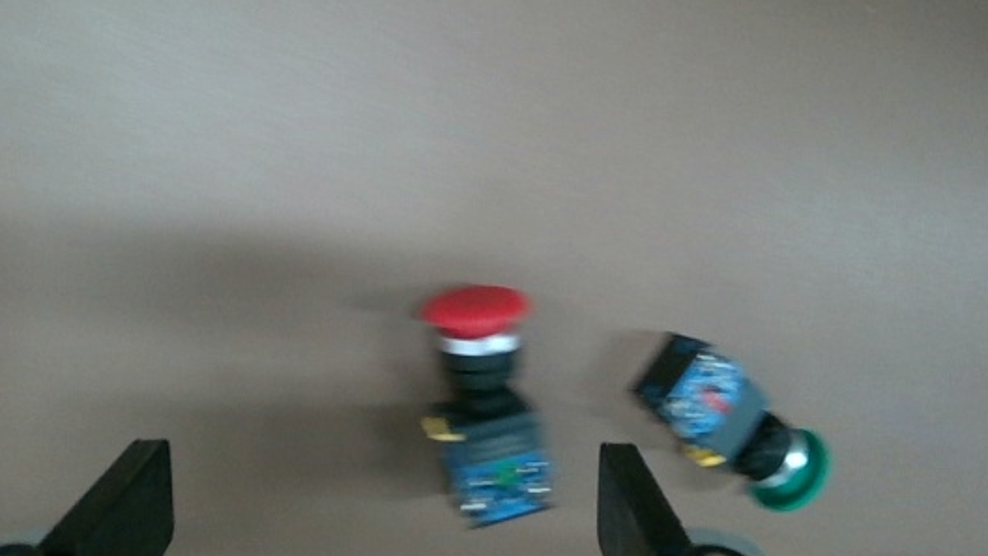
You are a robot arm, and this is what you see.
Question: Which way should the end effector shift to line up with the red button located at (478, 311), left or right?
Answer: I'd say right.

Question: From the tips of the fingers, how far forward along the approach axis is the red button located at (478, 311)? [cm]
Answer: 11.9 cm or so.

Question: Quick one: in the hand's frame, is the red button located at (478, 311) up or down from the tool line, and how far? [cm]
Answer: Estimate: 0.2 cm up.

